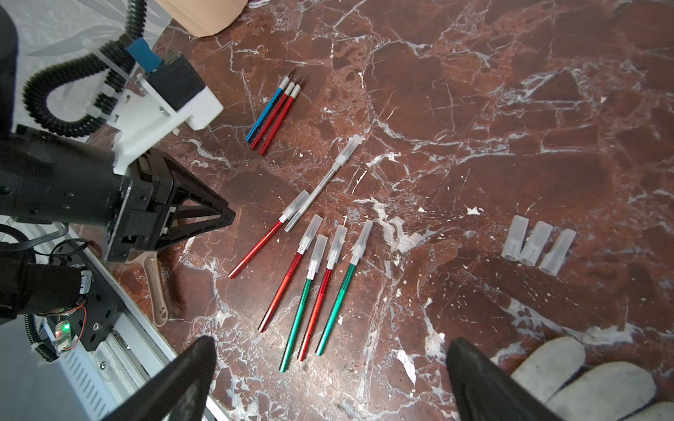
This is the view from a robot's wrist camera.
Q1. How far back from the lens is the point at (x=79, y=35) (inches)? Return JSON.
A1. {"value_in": 18.8}

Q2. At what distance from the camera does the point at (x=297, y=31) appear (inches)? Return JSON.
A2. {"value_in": 15.8}

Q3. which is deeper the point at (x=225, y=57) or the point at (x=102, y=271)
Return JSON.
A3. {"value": "point at (x=225, y=57)"}

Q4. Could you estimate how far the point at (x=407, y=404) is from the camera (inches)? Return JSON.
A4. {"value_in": 8.6}

